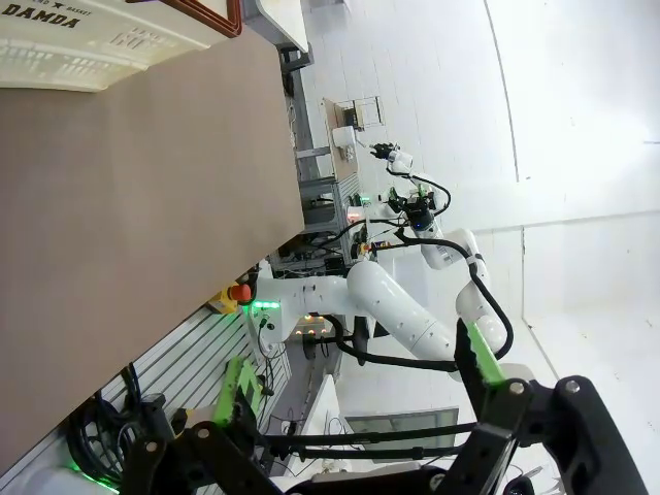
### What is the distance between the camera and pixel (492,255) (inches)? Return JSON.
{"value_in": 168.1}

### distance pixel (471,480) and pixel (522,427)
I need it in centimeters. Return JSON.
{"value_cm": 3.3}

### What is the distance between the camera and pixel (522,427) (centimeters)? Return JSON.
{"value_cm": 9.1}

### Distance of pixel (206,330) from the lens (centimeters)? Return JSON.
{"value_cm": 80.9}

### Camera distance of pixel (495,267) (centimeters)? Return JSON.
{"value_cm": 430.3}

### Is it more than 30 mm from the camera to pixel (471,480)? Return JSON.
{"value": true}

